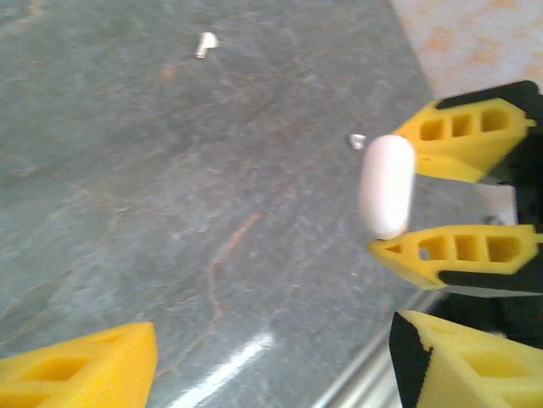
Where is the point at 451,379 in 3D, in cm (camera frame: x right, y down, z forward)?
(3.6, 3.4, 6.5)

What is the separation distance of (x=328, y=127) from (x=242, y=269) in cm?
23.7

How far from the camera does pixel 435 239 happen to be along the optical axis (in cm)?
14.4

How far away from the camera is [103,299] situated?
0.248 metres

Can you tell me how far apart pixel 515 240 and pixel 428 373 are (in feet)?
0.276

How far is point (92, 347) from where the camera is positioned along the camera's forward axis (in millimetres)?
78

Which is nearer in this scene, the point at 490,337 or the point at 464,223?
the point at 490,337

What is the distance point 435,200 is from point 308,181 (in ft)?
0.953

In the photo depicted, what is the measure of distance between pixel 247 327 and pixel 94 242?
0.152 m

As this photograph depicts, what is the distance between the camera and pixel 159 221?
0.287 meters

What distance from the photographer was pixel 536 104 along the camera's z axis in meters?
0.135

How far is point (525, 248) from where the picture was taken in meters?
0.125

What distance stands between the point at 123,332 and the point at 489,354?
8.6 cm

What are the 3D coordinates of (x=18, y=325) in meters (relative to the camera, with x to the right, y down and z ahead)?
(-0.163, 0.079, 0.216)

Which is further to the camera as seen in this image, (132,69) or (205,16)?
(205,16)

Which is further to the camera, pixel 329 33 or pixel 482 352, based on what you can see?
pixel 329 33

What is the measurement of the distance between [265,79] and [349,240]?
22.3 centimetres

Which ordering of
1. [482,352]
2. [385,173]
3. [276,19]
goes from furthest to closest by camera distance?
1. [276,19]
2. [385,173]
3. [482,352]

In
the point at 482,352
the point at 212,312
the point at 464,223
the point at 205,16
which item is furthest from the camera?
the point at 464,223

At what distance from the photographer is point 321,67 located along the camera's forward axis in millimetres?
479

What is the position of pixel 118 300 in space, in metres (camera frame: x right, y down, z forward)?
(-0.114, 0.073, 0.253)

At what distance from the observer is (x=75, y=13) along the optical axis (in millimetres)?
291

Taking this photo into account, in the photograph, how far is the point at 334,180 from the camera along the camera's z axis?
431mm
